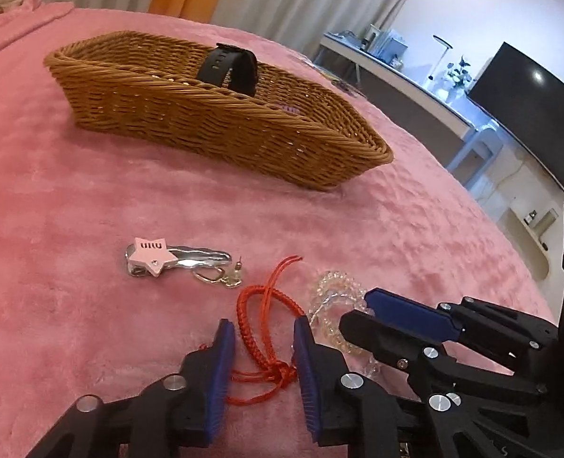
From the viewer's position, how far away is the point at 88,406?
5.6 cm

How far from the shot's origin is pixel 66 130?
17.1 centimetres

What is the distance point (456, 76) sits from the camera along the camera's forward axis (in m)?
1.552

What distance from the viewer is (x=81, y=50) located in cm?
16.5

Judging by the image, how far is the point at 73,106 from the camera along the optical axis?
6.58 inches

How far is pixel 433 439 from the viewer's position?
5.2cm

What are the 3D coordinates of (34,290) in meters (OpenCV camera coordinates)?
(-0.106, 0.024, 0.090)

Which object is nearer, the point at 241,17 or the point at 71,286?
the point at 71,286

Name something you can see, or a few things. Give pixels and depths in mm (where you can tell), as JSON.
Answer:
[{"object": "pink plush bedspread", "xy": [30, 208], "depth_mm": 114}, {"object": "oblong woven wicker basket", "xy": [220, 132], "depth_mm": 201}, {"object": "black watch", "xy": [231, 71]}, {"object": "braided red cord bracelet", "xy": [262, 316]}]

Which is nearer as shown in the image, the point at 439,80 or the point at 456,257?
the point at 456,257

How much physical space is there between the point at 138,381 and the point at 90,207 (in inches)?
3.88

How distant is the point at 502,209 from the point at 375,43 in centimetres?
157.7

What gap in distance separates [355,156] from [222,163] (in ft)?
0.334

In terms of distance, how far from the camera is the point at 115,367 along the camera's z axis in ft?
0.289

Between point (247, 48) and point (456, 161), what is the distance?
1130mm

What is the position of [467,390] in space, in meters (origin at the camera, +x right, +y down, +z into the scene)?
(0.072, 0.058, 0.081)

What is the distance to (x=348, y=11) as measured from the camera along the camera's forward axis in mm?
1802
